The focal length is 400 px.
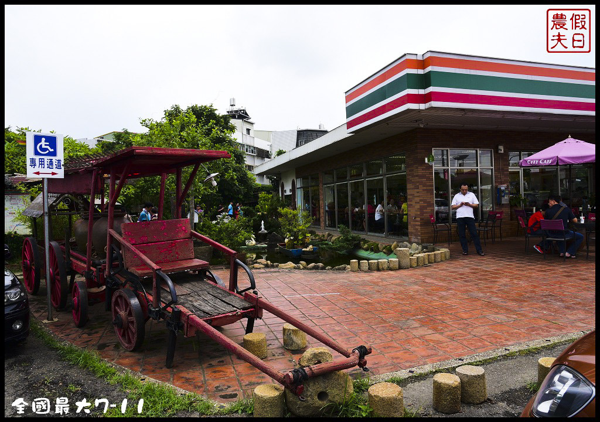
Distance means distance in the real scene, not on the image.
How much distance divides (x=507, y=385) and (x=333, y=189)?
551 inches

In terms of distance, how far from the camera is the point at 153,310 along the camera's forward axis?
4.00 meters

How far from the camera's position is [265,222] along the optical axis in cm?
1772

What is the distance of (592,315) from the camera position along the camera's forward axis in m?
4.93

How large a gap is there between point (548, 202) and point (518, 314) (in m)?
4.64

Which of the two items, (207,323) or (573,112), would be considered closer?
(207,323)

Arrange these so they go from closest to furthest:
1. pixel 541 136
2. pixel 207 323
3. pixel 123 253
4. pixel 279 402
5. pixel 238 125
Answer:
pixel 279 402, pixel 207 323, pixel 123 253, pixel 541 136, pixel 238 125

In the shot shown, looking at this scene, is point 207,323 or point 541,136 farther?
point 541,136

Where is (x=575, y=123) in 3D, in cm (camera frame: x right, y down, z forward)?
(796, -253, 1171)

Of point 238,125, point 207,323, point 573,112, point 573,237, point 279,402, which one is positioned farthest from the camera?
point 238,125

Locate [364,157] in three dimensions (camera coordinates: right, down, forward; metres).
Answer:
(2.26, -1.85, 14.13)

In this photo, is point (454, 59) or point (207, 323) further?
point (454, 59)

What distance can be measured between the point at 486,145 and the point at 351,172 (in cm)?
486

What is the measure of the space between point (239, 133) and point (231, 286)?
4511cm

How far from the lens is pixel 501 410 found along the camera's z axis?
9.70ft

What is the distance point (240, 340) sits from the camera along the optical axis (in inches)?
179

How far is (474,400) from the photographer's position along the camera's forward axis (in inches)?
120

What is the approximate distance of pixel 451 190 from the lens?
11.6 m

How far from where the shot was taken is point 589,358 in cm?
200

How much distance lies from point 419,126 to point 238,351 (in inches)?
366

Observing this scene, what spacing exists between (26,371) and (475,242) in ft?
29.0

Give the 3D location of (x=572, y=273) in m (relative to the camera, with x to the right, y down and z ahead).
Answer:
(4.85, 1.11, 7.20)

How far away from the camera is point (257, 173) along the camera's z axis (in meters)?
26.3
